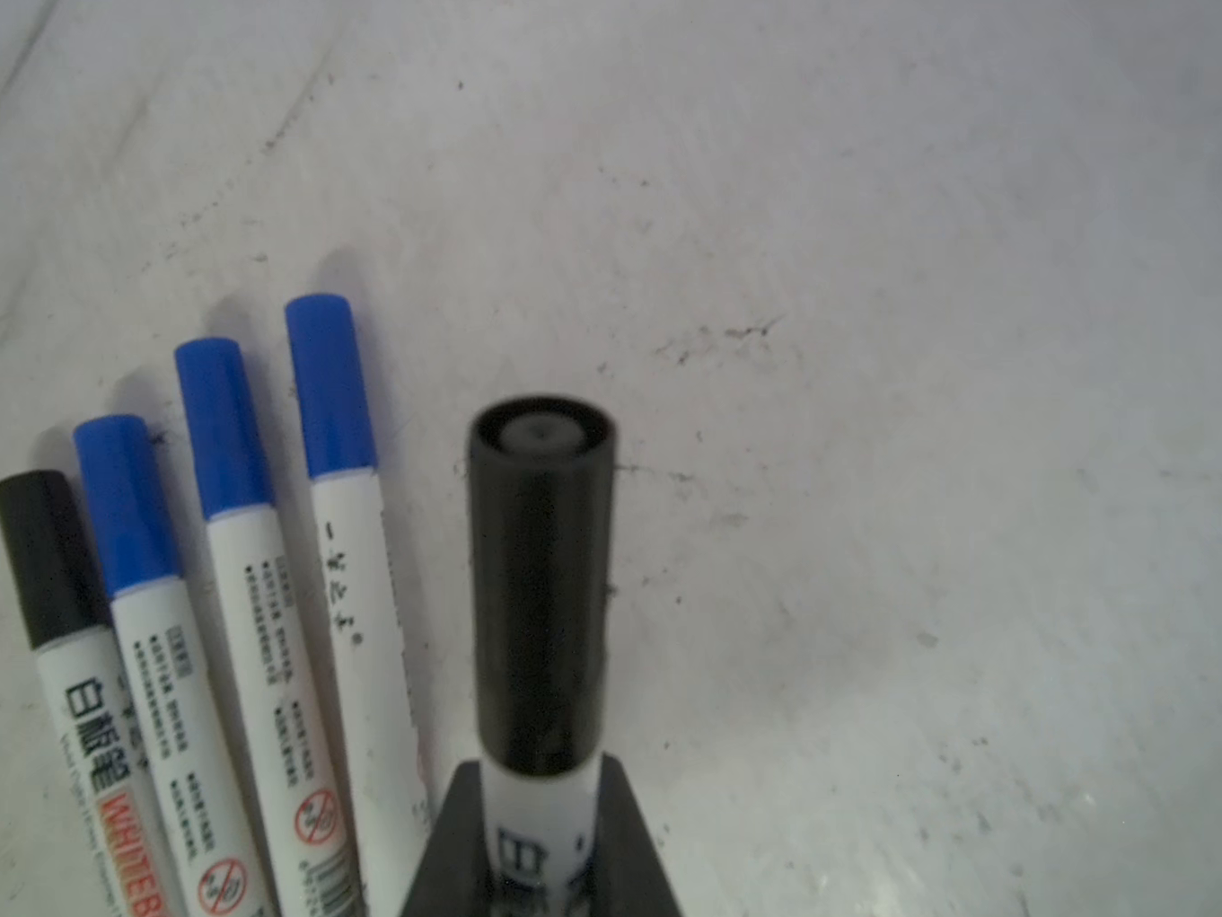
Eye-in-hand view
- Length of the black cap at <49, 557> (longest side) in meters?
- 0.033 m
- Distance of the black cap at <49, 557> from the lens in meters?
- 0.126 m
